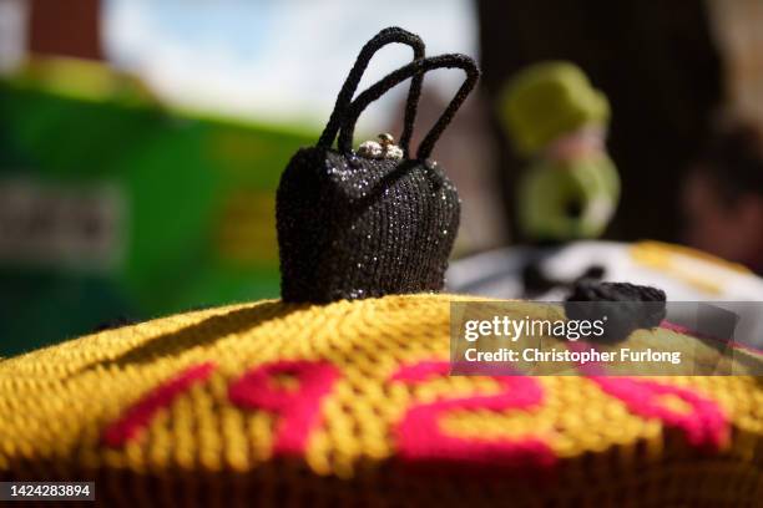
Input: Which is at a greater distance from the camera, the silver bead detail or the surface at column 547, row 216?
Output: the surface at column 547, row 216
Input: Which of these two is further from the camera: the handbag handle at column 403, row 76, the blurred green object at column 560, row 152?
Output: the blurred green object
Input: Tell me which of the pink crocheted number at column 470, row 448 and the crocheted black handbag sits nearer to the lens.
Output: the pink crocheted number
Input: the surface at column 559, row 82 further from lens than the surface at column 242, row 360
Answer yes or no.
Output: yes
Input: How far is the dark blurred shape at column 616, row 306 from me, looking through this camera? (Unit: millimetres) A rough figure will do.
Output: 531 mm
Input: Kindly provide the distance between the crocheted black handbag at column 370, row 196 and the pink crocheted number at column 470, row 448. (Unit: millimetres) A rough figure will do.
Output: 122 mm
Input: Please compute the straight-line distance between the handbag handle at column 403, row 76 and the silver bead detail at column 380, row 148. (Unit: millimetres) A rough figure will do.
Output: 40 mm
